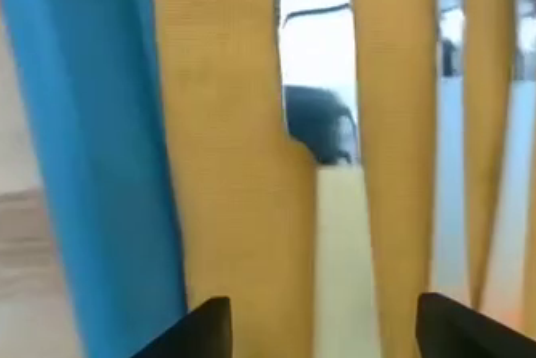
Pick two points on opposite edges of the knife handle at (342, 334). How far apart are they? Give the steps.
Actual size: about 1.4 cm
Edges: (315, 334), (377, 334)
Size in pixels = 377 - 315 = 62 px
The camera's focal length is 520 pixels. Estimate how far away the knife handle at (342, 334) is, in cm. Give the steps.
Depth = focal length * actual size / size in pixels = 520 * 1.4 / 62 = 11.7 cm
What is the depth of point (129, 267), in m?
0.11
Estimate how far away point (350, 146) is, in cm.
11.4
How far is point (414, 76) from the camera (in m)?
0.11
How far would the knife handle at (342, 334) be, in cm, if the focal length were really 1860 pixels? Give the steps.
Depth = focal length * actual size / size in pixels = 1860 * 1.4 / 62 = 42.0 cm
